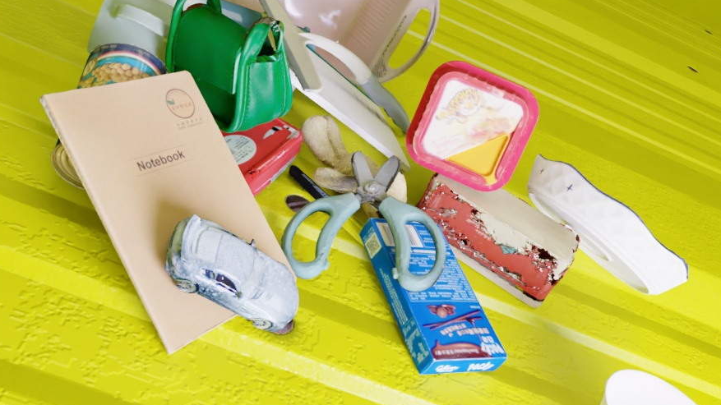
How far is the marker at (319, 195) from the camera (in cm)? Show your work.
Edges: (290, 165), (357, 228)
True size parallel to the image plane ≈ 9.2 cm
Apparent size = √((357 - 290)² + (228 - 165)²) = 92 px
Focal length ≈ 750 px
Distance = focal length × true size / apparent size = 750 × 9.2 / 92 = 75.0 cm
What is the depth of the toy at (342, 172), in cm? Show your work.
Edges: (301, 131), (407, 197)
True size parallel to the image plane ≈ 13.1 cm
Apparent size = √((407 - 301)² + (197 - 131)²) = 125 px
Distance = focal length × true size / apparent size = 750 × 13.1 / 125 = 78.6 cm
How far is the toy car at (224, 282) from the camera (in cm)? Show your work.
Edges: (169, 242), (298, 306)
True size parallel to the image plane ≈ 11.0 cm
Apparent size = √((298 - 169)² + (306 - 242)²) = 144 px
Distance = focal length × true size / apparent size = 750 × 11.0 / 144 = 57.3 cm
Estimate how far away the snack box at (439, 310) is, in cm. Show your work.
Edges: (381, 218), (462, 373)
True size parallel to the image plane ≈ 15.9 cm
Apparent size = √((462 - 381)² + (373 - 218)²) = 175 px
Distance = focal length × true size / apparent size = 750 × 15.9 / 175 = 68.1 cm
